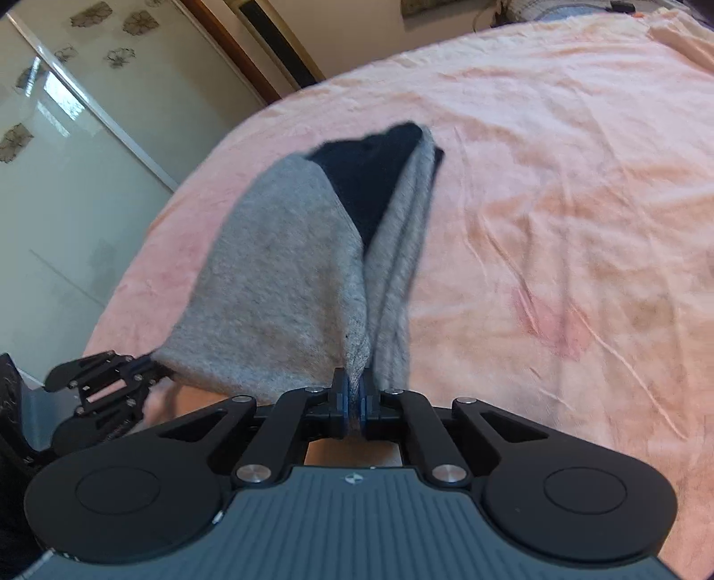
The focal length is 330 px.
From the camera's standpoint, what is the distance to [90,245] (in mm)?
696

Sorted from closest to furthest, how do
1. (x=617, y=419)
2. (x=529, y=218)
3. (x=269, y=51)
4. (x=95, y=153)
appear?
(x=617, y=419), (x=529, y=218), (x=95, y=153), (x=269, y=51)

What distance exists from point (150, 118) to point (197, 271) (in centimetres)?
91.5

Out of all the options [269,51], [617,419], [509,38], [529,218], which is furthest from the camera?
[269,51]

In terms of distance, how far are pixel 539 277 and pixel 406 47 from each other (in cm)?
134.4

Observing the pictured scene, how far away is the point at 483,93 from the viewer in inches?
11.57

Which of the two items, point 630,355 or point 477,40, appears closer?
point 630,355

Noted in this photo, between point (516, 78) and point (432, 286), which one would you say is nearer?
point (432, 286)

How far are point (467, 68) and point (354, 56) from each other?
1.061 meters

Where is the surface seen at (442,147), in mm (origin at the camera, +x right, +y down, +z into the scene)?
(80, -139, 272)

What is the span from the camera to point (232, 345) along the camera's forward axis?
186mm

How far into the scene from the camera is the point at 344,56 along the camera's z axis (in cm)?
112.7

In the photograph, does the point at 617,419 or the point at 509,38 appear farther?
the point at 509,38

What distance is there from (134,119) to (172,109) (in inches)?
6.87

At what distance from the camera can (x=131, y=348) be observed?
1.240 ft

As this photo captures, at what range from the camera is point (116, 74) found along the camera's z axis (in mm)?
715

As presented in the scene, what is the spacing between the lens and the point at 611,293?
131 mm

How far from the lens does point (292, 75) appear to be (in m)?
1.051

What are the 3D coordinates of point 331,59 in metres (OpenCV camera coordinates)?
(-0.094, -1.025, 1.140)

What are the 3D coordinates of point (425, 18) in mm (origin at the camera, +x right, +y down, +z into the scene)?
(275, -1088, 918)

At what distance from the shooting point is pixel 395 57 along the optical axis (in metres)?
0.514

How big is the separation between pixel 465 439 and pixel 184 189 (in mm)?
768

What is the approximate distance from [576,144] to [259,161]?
0.455 m
